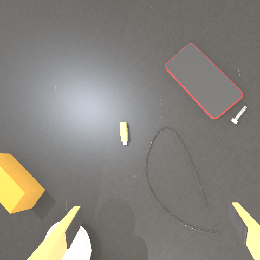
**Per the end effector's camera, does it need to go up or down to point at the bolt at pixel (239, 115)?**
I'd say up.

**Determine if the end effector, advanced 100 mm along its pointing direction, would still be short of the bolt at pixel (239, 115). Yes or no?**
Yes

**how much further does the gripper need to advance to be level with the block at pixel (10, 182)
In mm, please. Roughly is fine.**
It's 242 mm.

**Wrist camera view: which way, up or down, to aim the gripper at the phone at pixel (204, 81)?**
That's a move up.

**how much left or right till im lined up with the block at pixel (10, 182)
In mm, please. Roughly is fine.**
284 mm left.

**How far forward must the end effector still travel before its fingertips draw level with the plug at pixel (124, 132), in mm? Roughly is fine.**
Estimated 272 mm.

